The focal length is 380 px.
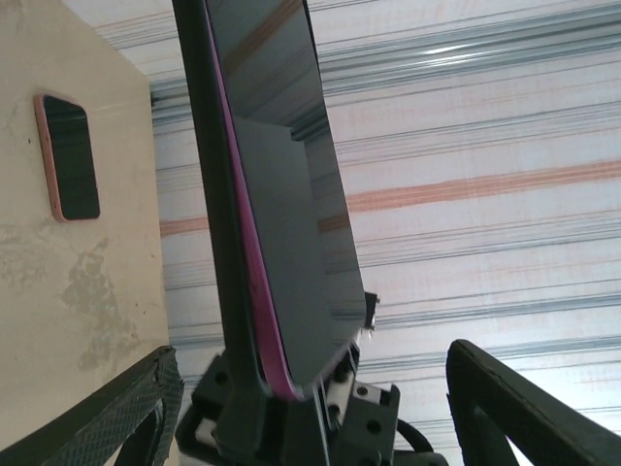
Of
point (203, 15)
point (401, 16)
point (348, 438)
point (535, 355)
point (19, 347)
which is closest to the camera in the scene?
point (203, 15)

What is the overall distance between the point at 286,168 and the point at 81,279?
1.452 feet

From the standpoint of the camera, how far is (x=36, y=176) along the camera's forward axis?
41.5 centimetres

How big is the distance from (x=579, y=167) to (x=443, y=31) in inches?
13.54

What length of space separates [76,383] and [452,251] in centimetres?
60.7

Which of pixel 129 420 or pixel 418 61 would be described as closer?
pixel 129 420

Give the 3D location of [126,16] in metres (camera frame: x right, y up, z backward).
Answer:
(-0.256, 0.305, -0.532)

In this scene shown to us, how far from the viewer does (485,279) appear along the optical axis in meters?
0.68

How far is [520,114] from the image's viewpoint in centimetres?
69.0

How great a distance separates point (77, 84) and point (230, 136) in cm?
52.2

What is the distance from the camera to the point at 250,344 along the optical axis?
4.03 inches

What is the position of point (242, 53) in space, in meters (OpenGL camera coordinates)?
(-0.019, 0.051, -0.109)

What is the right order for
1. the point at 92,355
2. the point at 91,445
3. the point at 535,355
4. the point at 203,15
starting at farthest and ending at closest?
the point at 535,355
the point at 92,355
the point at 203,15
the point at 91,445

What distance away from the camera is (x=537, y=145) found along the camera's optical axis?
0.68 m

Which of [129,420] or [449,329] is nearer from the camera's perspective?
[129,420]

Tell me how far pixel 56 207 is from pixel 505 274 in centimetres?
69.6

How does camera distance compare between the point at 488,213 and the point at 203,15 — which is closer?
the point at 203,15

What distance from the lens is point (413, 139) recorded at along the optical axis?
0.71 m

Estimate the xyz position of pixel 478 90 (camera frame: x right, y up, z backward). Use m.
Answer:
(0.321, 0.261, -0.701)

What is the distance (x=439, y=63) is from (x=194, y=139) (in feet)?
1.61

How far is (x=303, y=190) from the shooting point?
13.6cm

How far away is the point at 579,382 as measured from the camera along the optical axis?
64.9 centimetres

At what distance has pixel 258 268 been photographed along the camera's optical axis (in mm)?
100
